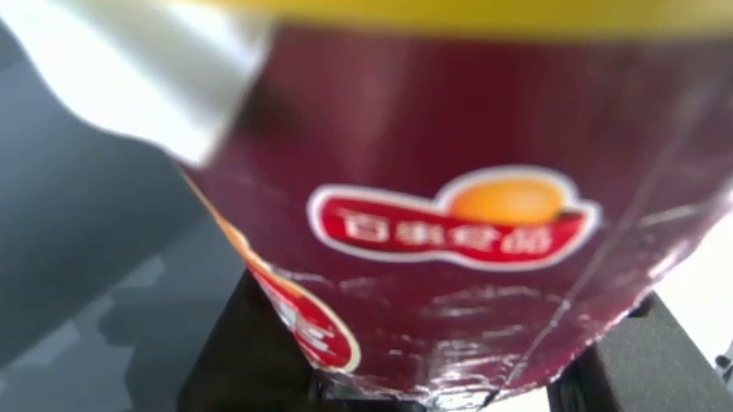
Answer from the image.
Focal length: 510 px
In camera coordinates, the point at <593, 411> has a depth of 7.1 cm.
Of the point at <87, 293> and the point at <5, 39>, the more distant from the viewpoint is the point at <5, 39>.
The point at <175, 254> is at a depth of 23.6 cm.
